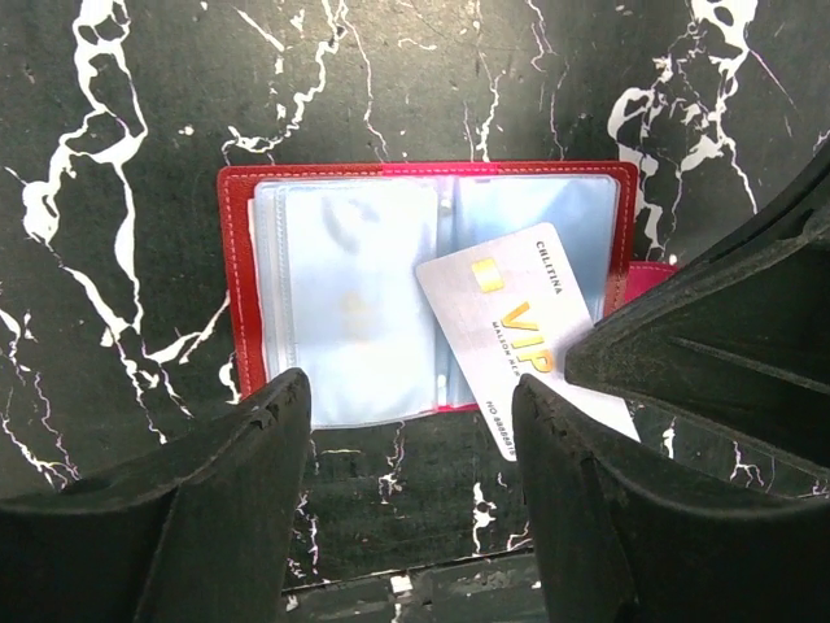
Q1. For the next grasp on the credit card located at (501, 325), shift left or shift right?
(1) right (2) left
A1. (1) right

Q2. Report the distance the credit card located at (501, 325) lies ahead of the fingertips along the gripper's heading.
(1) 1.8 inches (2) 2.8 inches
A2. (1) 1.8 inches

